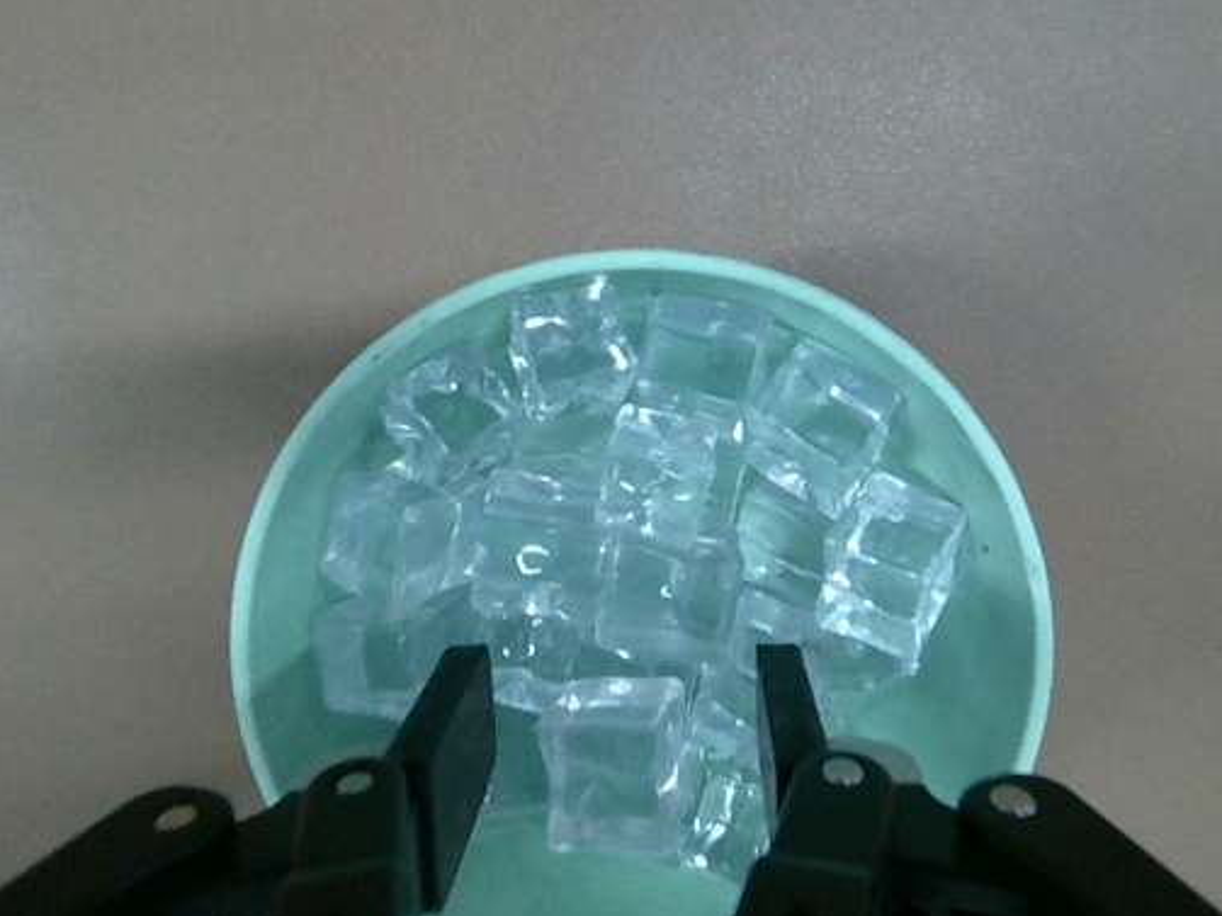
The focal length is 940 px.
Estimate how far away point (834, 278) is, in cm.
19.9
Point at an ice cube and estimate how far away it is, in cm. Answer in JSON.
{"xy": [572, 358], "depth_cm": 16.3}
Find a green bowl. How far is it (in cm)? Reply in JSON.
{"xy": [965, 717], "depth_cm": 16.2}
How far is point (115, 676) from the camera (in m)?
0.209
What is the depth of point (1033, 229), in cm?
19.8
